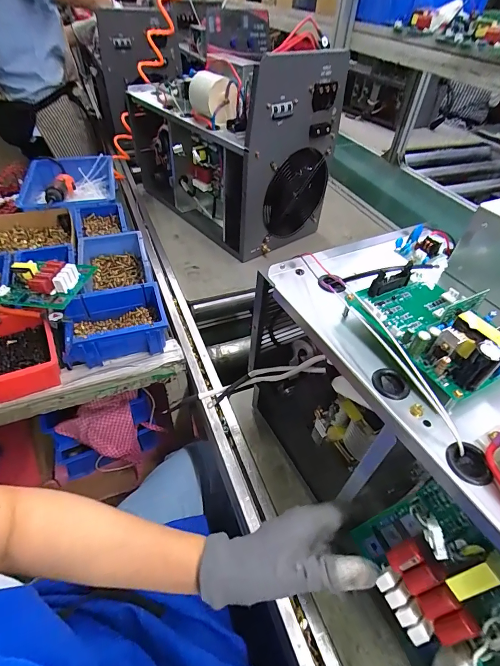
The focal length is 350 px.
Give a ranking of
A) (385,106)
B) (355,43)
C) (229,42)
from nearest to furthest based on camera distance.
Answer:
(355,43), (229,42), (385,106)

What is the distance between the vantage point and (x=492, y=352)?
239mm

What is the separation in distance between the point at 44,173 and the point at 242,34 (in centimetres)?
86.8

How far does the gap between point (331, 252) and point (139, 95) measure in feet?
2.53

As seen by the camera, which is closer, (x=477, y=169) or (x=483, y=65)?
(x=483, y=65)

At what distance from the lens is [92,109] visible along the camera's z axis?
1.53m

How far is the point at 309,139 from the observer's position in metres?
0.70

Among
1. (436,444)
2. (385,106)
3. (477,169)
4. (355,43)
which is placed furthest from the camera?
(385,106)

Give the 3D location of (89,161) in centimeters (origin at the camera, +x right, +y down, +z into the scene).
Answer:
(-43.4, -46.5, 94.9)

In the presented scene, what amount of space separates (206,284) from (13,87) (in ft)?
3.49

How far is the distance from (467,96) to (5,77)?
6.850 ft

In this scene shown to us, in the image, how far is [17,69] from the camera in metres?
1.07

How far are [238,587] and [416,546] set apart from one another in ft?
0.48

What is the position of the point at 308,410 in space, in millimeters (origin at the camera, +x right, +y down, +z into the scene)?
(84, 112, 505)

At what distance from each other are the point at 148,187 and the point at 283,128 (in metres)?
0.56

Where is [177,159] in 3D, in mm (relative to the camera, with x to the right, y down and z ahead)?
(-177, -423, 853)

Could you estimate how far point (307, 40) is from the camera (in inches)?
25.31

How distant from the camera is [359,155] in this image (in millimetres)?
1377

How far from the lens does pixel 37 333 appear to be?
58.0 cm

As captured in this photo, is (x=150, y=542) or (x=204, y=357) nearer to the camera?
(x=150, y=542)

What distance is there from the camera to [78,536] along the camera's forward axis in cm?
30.4

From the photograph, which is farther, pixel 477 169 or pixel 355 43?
pixel 477 169

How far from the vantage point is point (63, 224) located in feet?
2.62
